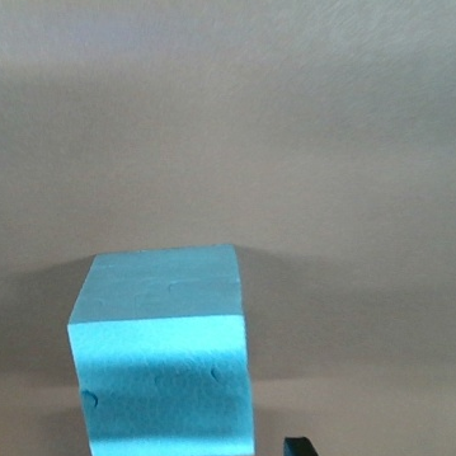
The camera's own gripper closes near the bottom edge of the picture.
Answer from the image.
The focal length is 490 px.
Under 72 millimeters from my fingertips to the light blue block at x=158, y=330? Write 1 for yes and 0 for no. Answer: 1
